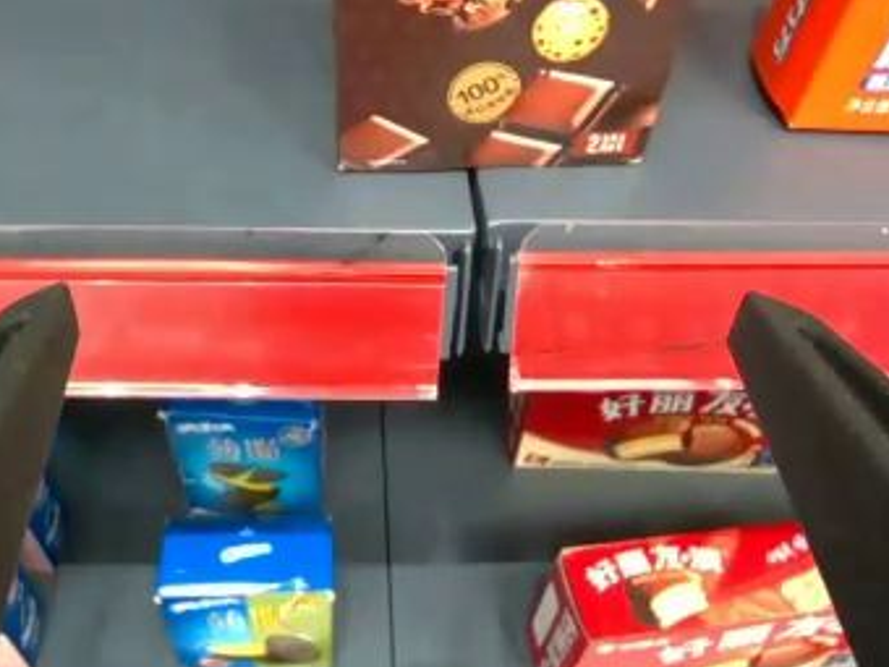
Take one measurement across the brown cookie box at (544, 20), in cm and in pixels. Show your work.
Physical size ≈ 8.3 cm
Edges: (335, 20), (678, 20)
Apparent size = 678 - 335 = 343 px
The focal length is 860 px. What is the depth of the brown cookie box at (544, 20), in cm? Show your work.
Distance from the camera = focal length × physical size / apparent size = 860 × 8.3 / 343 = 20.8 cm
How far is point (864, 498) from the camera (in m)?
0.09
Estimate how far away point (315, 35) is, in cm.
28.8
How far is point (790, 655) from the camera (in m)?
0.47
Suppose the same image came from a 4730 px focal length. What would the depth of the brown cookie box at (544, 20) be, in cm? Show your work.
Distance from the camera = focal length × physical size / apparent size = 4730 × 8.3 / 343 = 114.5 cm
